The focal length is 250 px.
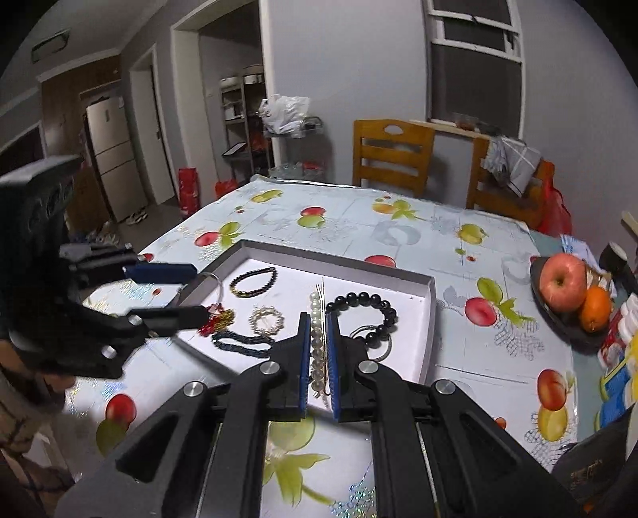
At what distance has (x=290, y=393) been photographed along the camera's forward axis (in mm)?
71

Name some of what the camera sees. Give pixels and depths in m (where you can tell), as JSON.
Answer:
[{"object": "pearl strand", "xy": [316, 339]}, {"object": "fruit-print tablecloth", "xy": [359, 223], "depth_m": 0.472}, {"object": "chunky black bead bracelet", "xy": [361, 300]}, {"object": "dark fruit plate", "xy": [557, 318]}, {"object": "silver bangle", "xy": [213, 281]}, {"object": "shallow grey cardboard tray", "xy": [429, 315], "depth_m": 0.247}]

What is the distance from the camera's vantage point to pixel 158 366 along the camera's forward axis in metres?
0.233

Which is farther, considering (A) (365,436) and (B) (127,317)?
(A) (365,436)

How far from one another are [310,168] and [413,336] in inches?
46.43

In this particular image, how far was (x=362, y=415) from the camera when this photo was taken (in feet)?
0.218

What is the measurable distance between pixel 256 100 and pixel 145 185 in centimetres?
203.3

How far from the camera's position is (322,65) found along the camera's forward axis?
103.9 centimetres

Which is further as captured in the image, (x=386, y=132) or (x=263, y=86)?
(x=263, y=86)

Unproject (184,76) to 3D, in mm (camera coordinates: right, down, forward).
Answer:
(-1254, -1757, 1571)

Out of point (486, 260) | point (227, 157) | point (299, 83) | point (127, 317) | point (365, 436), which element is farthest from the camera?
point (227, 157)

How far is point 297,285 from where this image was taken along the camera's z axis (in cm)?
33.7

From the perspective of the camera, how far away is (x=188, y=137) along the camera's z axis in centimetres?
194.0

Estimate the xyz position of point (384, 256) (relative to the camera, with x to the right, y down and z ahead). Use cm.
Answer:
(11.1, -0.9, 38.6)

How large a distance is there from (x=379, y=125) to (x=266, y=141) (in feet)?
5.713

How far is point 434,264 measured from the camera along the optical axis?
359mm

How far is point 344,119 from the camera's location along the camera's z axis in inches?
46.99

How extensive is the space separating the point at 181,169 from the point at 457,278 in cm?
247.6
